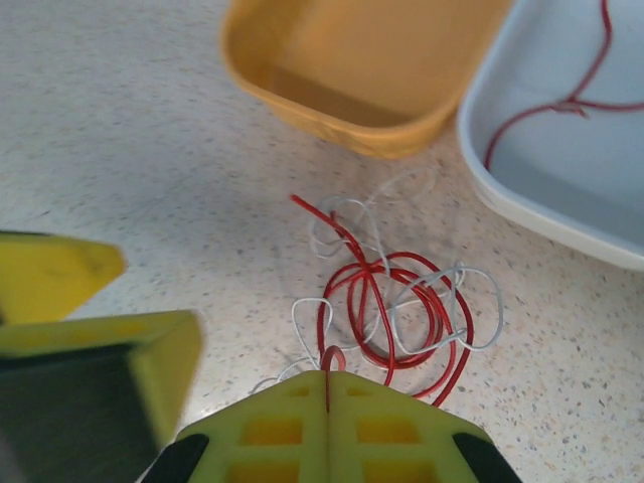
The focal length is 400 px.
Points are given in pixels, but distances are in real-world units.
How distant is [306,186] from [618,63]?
223mm

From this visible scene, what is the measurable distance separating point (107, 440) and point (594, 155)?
0.293 m

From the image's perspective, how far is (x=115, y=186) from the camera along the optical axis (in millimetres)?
325

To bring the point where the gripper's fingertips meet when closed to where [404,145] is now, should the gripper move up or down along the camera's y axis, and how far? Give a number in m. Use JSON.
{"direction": "up", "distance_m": 0.096}

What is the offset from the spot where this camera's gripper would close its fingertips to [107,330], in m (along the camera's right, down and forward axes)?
(-0.062, -0.011, 0.017)

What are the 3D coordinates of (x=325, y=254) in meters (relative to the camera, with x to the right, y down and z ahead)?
(0.001, 0.006, 0.278)

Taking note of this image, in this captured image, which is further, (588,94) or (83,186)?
(83,186)

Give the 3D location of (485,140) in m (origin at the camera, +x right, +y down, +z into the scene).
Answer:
(0.108, -0.070, 0.262)

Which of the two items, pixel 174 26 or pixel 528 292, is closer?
pixel 528 292

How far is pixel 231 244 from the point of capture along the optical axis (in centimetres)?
29.4

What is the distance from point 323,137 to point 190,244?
12.8 cm

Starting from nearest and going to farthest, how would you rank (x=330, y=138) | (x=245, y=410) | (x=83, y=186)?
1. (x=245, y=410)
2. (x=330, y=138)
3. (x=83, y=186)

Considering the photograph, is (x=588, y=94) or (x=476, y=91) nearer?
(x=476, y=91)

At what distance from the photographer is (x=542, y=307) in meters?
0.243

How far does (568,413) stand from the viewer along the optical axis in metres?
0.230

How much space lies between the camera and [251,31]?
0.273m

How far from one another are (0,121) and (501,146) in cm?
43.7

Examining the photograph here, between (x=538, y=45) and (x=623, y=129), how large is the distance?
79 millimetres

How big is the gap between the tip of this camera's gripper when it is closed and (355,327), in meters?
0.172

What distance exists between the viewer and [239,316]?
0.282 m

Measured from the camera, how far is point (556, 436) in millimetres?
229

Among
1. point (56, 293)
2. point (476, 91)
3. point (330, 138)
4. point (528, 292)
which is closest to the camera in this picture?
point (56, 293)

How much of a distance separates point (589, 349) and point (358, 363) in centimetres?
13.9

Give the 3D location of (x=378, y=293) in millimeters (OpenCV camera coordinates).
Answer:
(36, 31, 254)

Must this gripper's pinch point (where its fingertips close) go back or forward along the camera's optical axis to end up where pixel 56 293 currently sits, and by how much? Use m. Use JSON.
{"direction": "forward", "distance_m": 0.098}

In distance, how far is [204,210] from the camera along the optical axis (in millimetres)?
304

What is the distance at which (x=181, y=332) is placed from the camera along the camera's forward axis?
0.401 ft
